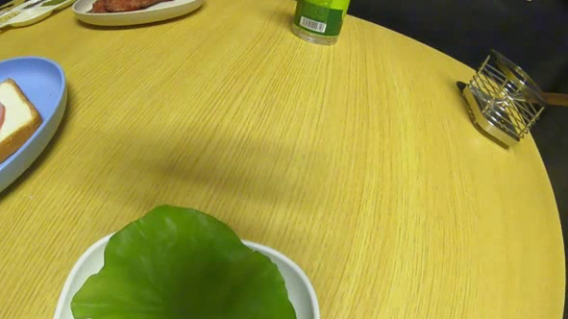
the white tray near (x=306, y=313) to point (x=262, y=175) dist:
111 millimetres.
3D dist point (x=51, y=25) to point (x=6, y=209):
386 millimetres.
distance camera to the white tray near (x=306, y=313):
157 millimetres.
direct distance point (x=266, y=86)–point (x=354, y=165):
119 millimetres.
